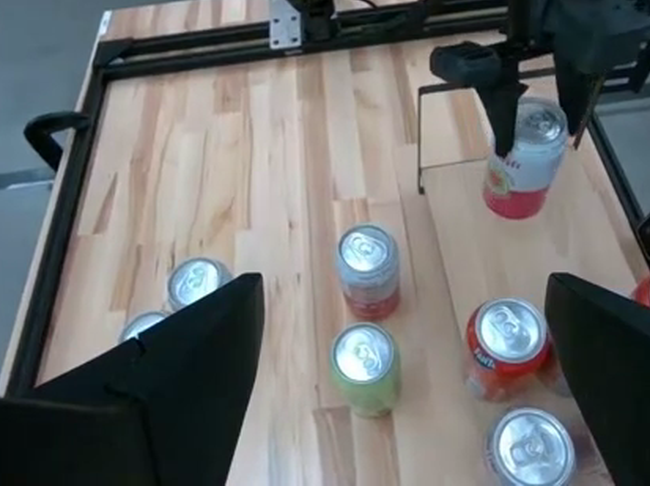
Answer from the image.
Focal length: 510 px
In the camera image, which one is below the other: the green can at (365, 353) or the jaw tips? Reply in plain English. In the camera image, the green can at (365, 353) is below the jaw tips.
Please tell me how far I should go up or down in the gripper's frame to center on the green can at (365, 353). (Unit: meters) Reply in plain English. The up/down move of the end effector in its own frame that lines it up with the green can at (365, 353) is 0.213 m down.
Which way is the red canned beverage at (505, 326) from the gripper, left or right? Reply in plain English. To line up with the red canned beverage at (505, 326), the gripper must shift right.
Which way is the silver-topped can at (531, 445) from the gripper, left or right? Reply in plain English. To line up with the silver-topped can at (531, 445), the gripper must shift right.
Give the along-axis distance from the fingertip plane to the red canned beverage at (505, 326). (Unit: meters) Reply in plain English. In the pointing direction, the distance still to close between the jaws and the red canned beverage at (505, 326) is 0.250 m.
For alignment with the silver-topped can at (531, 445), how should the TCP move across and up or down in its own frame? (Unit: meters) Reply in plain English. Aligning the claw with the silver-topped can at (531, 445) in the gripper's frame takes 0.108 m right and 0.217 m down.
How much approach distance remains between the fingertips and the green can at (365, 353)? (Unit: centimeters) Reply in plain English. Only counting the approach direction, the green can at (365, 353) is forward of the fingertip plane by 27.9 cm.
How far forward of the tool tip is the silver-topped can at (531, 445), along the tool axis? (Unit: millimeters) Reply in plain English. Measured along the approach axis, the fingertips are short of the silver-topped can at (531, 445) by 177 mm.
